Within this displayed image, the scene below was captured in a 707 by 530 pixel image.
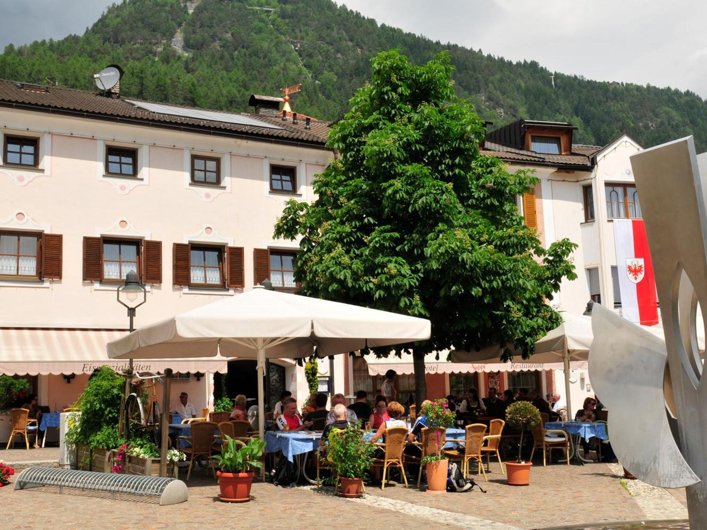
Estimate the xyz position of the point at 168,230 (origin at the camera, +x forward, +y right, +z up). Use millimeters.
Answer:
(21927, -4731, 884)

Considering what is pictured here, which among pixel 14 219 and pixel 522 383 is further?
pixel 522 383

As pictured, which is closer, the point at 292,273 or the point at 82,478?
the point at 82,478

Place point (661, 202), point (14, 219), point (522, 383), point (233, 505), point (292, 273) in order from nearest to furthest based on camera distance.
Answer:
point (661, 202), point (233, 505), point (14, 219), point (292, 273), point (522, 383)

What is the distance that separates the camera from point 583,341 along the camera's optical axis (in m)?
14.5

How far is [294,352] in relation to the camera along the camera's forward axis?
47.8 ft

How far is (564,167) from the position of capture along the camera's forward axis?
28.0 meters

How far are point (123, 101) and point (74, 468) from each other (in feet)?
51.7

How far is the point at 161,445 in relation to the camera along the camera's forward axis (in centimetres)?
1037

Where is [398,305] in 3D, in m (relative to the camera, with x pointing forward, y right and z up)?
(14.14, 0.74, -0.66)

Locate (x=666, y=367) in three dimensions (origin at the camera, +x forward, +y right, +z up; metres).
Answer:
(7.38, 2.72, -0.89)

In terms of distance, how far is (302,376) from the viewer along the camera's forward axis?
76.5ft

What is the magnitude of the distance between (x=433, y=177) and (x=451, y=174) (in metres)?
0.33

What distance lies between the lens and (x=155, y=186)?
21963 millimetres

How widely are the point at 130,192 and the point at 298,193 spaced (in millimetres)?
4706

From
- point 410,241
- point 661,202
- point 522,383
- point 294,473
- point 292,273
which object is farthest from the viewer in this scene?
point 522,383

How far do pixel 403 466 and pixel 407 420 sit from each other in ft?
4.06

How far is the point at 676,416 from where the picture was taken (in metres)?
7.33

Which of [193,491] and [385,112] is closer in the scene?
[193,491]

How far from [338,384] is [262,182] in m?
5.99

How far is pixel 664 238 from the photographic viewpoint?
23.5ft

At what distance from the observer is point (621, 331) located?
7.46m

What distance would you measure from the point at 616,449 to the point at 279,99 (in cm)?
2684
